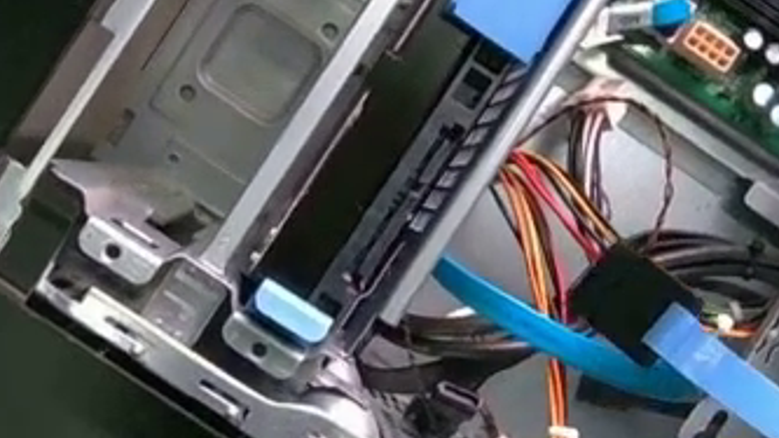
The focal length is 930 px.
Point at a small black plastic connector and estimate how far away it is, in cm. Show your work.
Pixel: (625, 289)
Opposite edges: (607, 336), (659, 270)
Apparent span = √((659 - 607)² + (336 - 270)²) = 84 px
True span ≈ 1.3 cm
Distance = focal length × true span / apparent span = 930 × 1.3 / 84 = 14.4 cm
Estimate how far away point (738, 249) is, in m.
0.30
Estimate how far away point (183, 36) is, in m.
0.34
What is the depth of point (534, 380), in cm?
35.1
